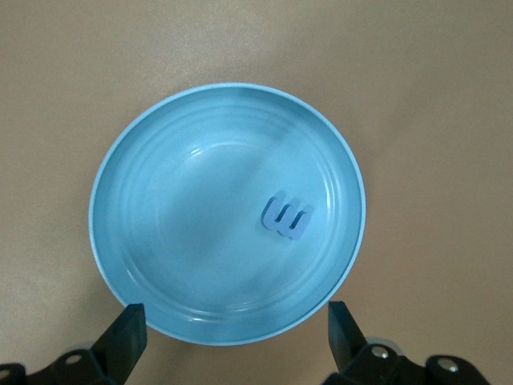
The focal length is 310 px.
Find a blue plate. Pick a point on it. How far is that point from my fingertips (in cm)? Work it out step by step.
Where the fingertips would meet: at (237, 306), depth ≈ 16.4 cm
Blue plate: at (144, 176), depth ≈ 22.1 cm
Ahead = object depth - fingertip depth = 22.1 - 16.4 = 5.7 cm
Right of the fingertips ≈ -7.0 cm
Down from the fingertips ≈ -7.2 cm
Total distance = √(ahead² + right² + down²) = √(5.7² + (-7.0)² + (-7.2)²) = 11.5 cm
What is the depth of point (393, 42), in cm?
23.5
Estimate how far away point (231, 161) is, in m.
0.23
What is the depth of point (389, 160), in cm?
25.7
